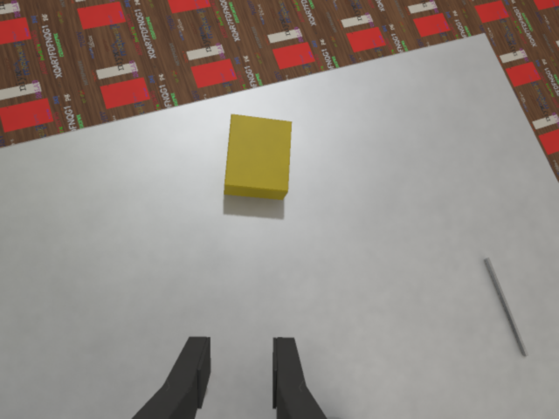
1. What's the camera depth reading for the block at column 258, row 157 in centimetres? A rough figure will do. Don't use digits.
twenty-eight centimetres
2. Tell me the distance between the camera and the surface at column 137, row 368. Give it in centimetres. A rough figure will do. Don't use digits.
twenty-six centimetres
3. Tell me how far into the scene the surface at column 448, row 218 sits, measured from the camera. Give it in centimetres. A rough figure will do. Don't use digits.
thirty-two centimetres
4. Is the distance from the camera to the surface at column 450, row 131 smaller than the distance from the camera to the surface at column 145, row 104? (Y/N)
Y
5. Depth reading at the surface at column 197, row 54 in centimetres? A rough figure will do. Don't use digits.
one hundred nine centimetres
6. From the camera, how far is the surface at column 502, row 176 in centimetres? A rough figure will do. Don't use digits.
thirty-four centimetres
